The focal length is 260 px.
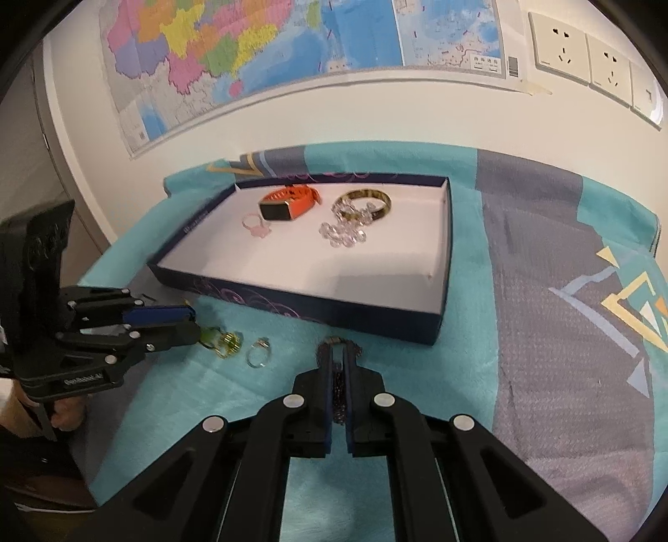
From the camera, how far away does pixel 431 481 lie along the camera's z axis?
0.143 feet

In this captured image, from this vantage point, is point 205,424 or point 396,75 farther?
point 396,75

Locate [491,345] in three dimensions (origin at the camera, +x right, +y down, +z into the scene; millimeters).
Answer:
(100, 37, 140)

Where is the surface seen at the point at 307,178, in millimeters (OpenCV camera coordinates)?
(-35, -139, 301)

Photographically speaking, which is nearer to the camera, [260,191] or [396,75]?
[396,75]

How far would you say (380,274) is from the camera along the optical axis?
0.658ft

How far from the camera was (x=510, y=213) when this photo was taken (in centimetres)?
22.0

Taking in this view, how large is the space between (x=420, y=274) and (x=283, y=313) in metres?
0.11

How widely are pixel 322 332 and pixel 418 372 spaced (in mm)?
69

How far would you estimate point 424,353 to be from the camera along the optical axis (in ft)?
0.48

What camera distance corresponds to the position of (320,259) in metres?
0.23

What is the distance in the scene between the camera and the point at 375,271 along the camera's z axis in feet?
0.67

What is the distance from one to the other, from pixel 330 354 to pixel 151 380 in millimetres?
169

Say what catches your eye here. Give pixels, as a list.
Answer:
- dark beaded bracelet [339,382]

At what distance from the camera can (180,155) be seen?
47.0cm

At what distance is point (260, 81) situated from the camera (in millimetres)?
299

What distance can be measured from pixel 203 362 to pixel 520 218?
326 millimetres

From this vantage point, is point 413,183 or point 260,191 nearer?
point 413,183
